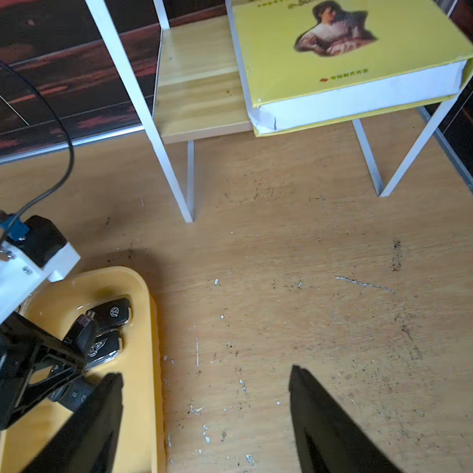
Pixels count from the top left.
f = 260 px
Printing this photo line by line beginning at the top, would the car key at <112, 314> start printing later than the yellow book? yes
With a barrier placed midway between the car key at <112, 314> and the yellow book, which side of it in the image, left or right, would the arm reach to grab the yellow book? right
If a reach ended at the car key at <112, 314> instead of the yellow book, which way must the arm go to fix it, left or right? right
